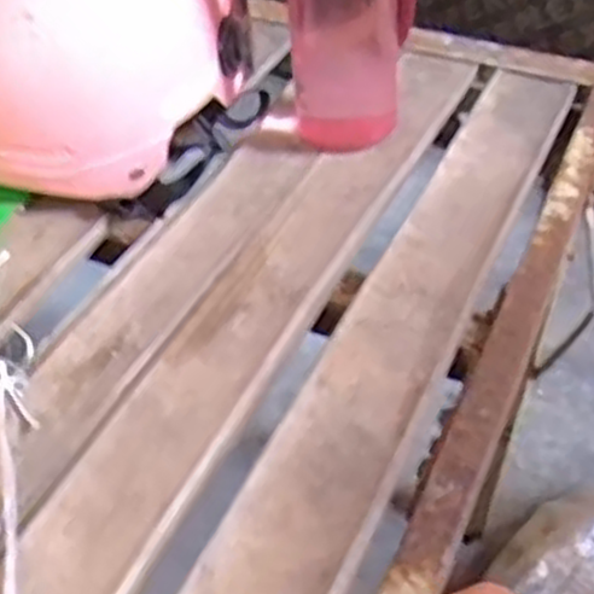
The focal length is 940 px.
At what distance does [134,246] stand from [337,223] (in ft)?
0.400

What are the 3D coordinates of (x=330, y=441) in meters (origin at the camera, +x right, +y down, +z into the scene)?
(0.015, 0.067, 0.450)

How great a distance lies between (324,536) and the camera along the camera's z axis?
415 mm

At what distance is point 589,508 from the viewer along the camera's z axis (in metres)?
0.847

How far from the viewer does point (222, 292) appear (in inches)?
20.54

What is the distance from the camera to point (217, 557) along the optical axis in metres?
0.406

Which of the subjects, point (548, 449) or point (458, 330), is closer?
point (458, 330)

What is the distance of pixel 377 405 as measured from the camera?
1.527ft

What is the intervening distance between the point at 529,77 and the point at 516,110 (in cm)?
4.3

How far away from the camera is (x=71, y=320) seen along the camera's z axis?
51.0 cm

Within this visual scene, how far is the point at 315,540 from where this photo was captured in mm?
413

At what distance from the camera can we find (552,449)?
0.996 metres

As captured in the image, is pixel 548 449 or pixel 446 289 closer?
pixel 446 289

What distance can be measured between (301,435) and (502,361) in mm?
118

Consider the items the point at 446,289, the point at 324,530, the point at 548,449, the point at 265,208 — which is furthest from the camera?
the point at 548,449

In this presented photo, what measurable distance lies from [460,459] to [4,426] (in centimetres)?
21.4

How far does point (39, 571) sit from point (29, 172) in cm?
24.4

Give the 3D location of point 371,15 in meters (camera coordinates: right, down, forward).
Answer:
(0.047, -0.176, 0.580)

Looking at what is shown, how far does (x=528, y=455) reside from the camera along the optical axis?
979 millimetres

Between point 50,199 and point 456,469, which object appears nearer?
point 456,469

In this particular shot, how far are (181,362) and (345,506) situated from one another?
113 millimetres

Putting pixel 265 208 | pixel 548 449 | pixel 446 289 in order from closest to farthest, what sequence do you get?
pixel 446 289 → pixel 265 208 → pixel 548 449

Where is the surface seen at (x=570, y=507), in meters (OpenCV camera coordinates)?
(0.235, 0.180, 0.845)
